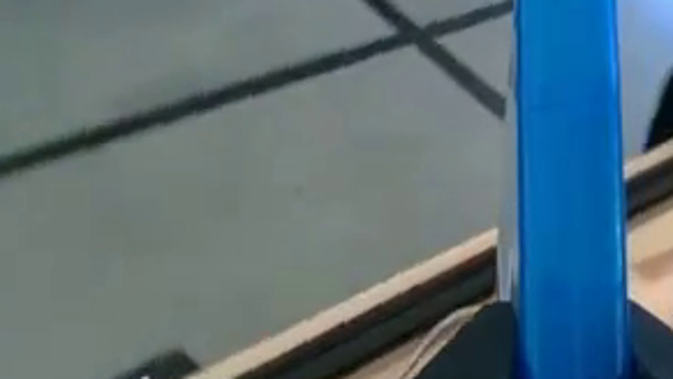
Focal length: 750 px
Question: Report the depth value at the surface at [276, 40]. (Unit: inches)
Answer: 90.7

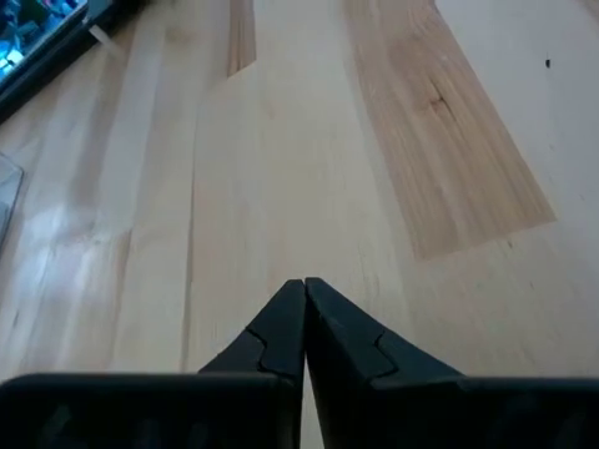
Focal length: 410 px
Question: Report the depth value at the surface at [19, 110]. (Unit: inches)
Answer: 19.4

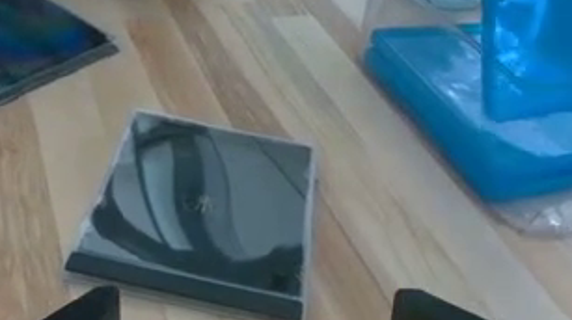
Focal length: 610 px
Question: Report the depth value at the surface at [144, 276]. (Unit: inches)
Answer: 11.8

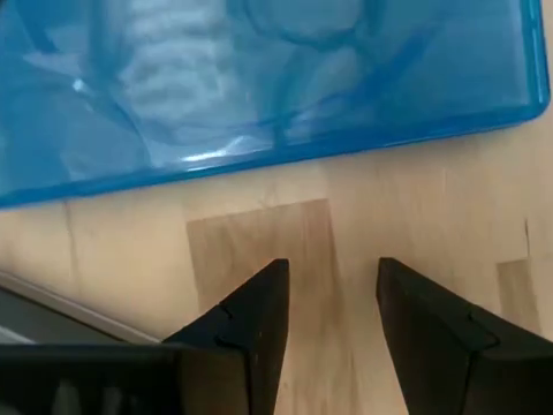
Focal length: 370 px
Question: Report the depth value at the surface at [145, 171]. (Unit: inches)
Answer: 4.6

